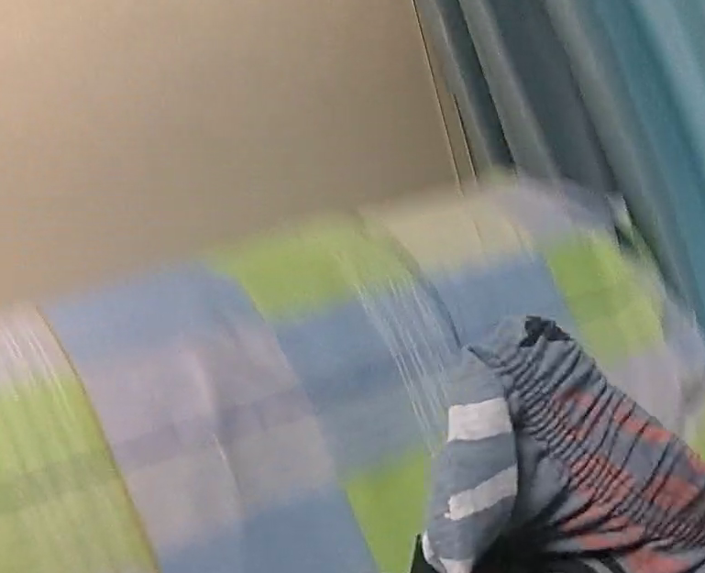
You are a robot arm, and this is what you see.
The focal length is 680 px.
Query: Is it more than 49 centimeters from the camera to the point at 398,283? Write 1 for yes and 0 for no.
Result: 1
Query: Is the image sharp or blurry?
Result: Blurry, especially the bedding
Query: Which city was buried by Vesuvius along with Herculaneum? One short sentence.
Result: Pompeii was buried by the eruption of Vesuvius in AD 79.
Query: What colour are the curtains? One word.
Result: Teal
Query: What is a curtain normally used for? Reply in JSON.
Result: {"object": "curtain", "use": "covering a window to block light and give privacy"}
